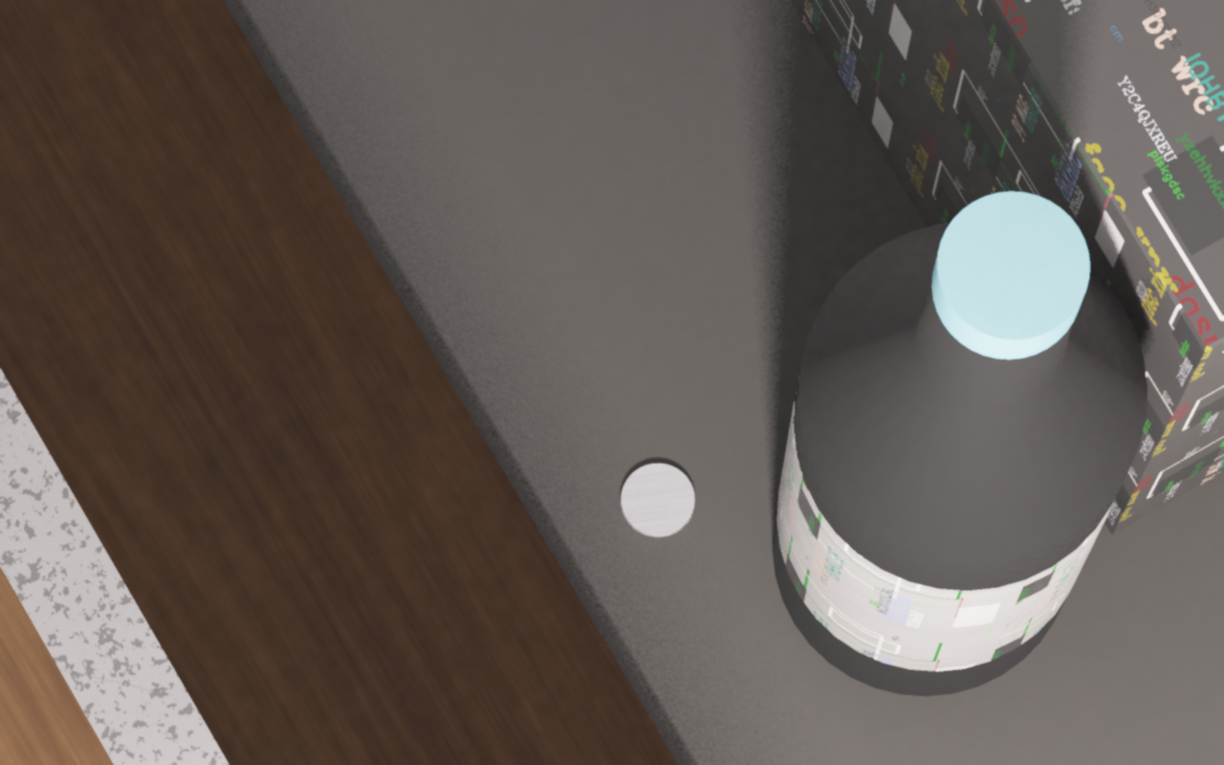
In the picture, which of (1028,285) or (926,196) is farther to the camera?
(926,196)

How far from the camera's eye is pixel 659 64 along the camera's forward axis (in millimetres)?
1358

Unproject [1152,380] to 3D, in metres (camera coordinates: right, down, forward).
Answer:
(0.122, -0.001, 1.190)

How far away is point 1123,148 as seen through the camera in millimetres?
1136

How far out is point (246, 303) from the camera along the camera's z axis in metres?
2.070

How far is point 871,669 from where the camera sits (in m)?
1.301

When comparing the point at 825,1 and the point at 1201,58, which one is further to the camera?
the point at 825,1

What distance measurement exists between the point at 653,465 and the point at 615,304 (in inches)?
1.71

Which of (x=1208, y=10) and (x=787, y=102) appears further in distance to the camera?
(x=787, y=102)

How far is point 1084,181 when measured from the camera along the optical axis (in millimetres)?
1149

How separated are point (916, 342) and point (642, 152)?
26.9 cm

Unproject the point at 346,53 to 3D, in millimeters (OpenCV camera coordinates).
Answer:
(-68, -85, 1359)

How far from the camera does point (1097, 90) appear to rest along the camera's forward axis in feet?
3.735

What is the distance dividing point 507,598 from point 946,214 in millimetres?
750

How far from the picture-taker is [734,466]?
1.336 metres

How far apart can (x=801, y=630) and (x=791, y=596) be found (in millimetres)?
20

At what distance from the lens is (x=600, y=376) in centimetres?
134.1

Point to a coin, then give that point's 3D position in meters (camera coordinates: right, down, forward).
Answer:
(658,500), at (0.012, 0.030, 1.332)
